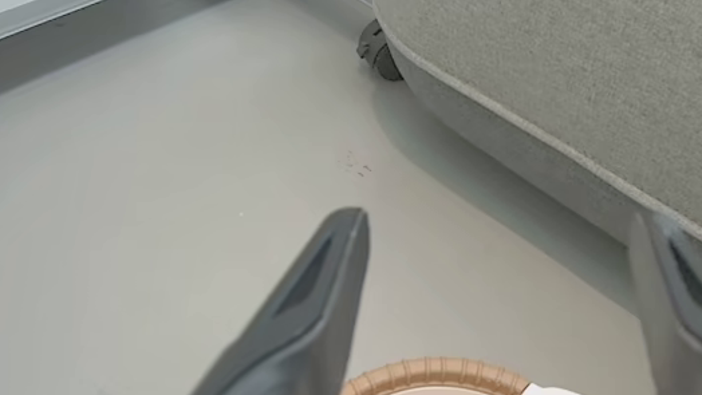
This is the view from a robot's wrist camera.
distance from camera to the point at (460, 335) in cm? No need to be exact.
44 cm

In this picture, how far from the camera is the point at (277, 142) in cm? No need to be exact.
56 cm

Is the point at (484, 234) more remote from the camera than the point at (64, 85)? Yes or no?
no

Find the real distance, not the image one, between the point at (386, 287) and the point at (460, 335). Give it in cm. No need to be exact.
6 cm

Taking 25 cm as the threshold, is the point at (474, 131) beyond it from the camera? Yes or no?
yes

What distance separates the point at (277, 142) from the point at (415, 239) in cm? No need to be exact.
15 cm

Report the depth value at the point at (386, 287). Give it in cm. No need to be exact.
46 cm

